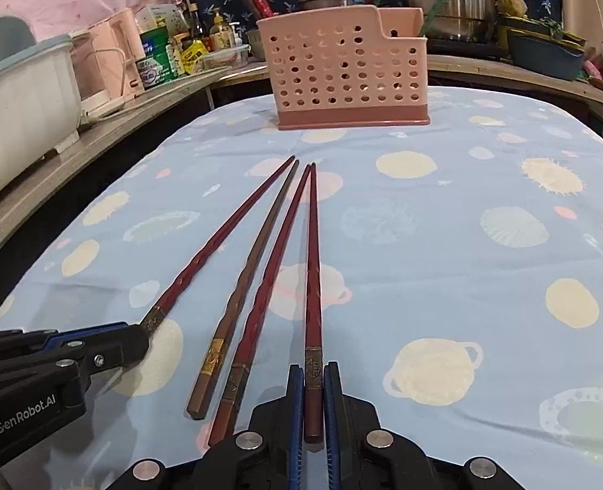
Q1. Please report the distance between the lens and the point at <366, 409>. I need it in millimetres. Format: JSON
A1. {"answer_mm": 86}

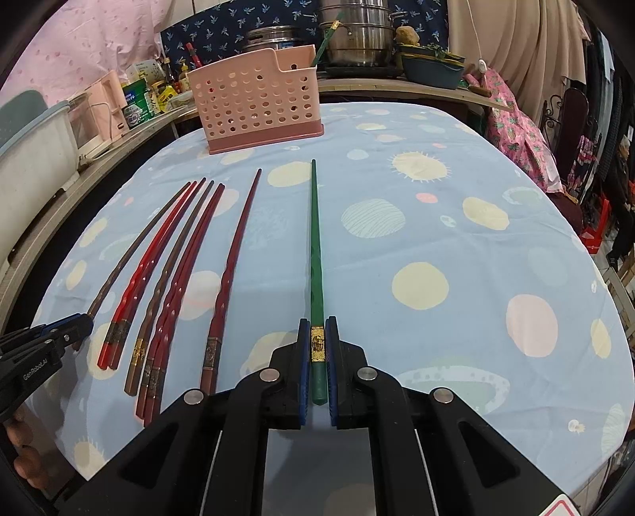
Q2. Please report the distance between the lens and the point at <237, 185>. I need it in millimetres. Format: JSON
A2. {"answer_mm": 246}

